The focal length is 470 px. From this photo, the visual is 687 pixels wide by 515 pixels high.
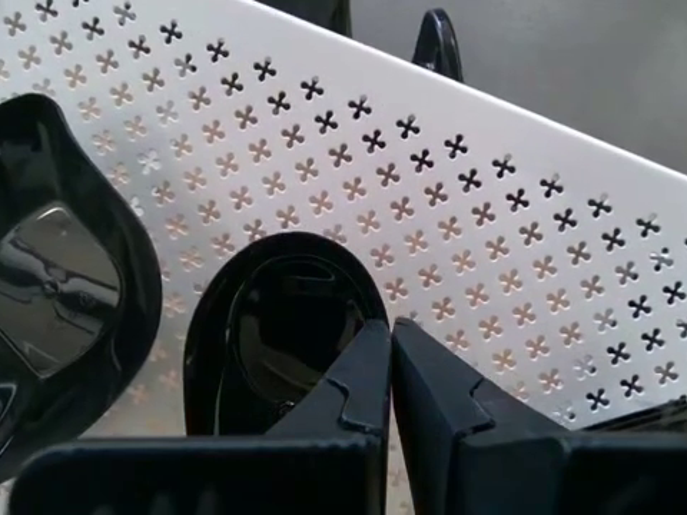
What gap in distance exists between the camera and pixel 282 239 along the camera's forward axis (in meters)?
0.140

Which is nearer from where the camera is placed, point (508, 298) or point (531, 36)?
point (508, 298)

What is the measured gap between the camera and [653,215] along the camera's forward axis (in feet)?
0.458

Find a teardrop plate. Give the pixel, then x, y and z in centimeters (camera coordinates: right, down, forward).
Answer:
[286,336], at (-1.7, 2.4, 13.9)

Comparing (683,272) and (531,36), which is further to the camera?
(531,36)

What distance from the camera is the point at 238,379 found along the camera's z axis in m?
0.138

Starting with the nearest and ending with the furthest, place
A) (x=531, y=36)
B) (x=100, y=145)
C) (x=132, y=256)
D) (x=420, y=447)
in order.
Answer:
(x=420, y=447) < (x=132, y=256) < (x=100, y=145) < (x=531, y=36)

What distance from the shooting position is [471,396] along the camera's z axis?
0.067 metres

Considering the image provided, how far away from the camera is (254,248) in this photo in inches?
5.54

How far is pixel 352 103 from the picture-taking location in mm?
145

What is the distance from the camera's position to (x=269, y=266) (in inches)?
5.48

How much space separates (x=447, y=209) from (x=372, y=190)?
0.024 m

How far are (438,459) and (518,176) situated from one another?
0.330 feet

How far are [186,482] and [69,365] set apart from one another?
0.442ft

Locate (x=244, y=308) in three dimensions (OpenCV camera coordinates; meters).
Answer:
(-0.030, 0.015, 0.139)

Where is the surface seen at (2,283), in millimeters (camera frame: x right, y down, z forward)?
(-107, 8, 144)

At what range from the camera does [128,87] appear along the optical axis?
5.88 inches
